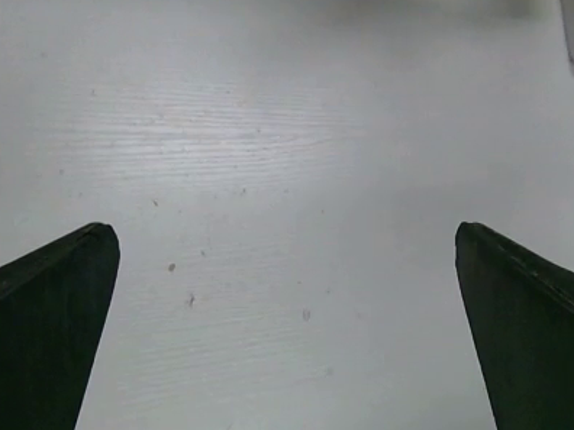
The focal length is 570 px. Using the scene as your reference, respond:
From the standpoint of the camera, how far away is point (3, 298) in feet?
0.32

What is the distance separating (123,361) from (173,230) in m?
0.09

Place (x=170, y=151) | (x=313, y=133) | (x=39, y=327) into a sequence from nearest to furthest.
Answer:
(x=39, y=327)
(x=170, y=151)
(x=313, y=133)

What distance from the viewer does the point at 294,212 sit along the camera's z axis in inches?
17.64

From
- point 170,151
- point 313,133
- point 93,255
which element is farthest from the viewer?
point 313,133

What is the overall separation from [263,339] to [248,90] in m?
0.19

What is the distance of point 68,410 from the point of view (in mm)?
125

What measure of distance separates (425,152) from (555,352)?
0.44m

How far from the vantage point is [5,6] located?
38.5 centimetres

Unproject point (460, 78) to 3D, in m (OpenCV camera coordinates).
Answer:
(0.171, -0.135, 0.547)

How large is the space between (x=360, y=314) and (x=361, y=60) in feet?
0.73

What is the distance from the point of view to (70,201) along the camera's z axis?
1.254 ft

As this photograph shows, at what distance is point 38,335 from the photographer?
110 mm

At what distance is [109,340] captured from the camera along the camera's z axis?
378 millimetres

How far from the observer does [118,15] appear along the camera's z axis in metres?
0.42

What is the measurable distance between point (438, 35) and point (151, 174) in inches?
12.58

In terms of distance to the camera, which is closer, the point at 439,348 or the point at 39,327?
the point at 39,327

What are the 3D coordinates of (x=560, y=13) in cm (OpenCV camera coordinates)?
(31.8, -23.4, 62.9)

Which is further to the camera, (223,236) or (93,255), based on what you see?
(223,236)

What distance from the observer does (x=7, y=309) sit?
9.9cm

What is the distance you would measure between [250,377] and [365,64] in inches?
11.16

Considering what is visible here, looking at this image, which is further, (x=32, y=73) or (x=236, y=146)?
(x=236, y=146)

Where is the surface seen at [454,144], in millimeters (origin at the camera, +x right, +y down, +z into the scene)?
(159, -67, 529)
